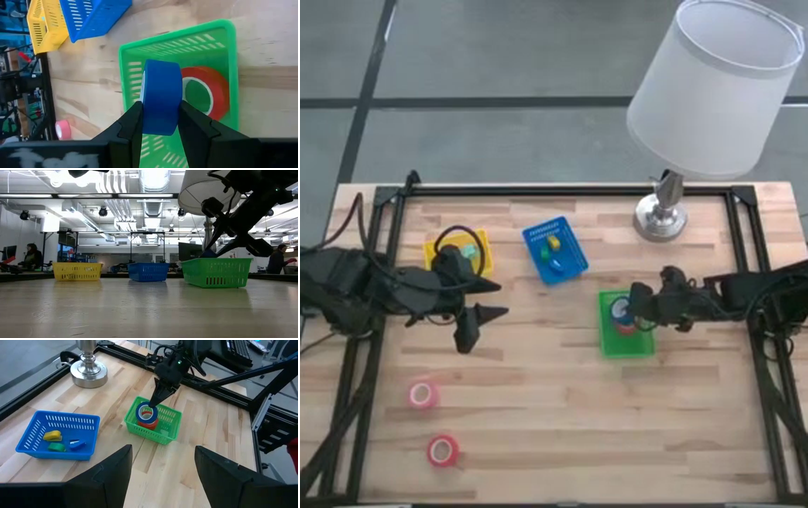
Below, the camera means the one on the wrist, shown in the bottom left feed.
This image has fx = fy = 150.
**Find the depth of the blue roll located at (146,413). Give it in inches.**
roughly 19.7 in

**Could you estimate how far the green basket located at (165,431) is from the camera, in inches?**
roughly 20.9 in

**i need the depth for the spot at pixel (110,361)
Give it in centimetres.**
roughly 72.0 cm

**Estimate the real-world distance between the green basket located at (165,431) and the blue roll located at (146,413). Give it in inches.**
roughly 3.7 in

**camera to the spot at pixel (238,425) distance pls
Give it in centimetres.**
roughly 66.4 cm

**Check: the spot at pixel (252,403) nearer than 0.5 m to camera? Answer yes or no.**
no

